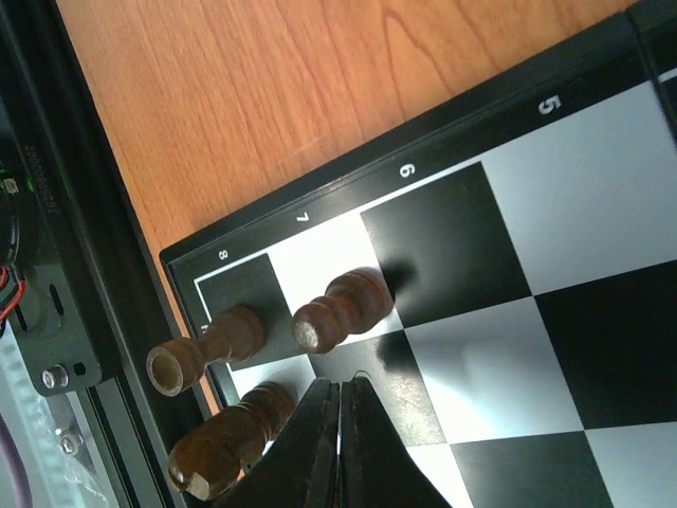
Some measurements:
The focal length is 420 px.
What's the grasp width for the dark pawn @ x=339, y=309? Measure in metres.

I'd say 0.014 metres.

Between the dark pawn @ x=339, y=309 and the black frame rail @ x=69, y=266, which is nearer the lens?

the dark pawn

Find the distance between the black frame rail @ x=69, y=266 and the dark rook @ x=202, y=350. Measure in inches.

Close to 4.8 inches.

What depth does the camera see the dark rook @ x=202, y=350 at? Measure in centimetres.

Maybe 11.1 centimetres.

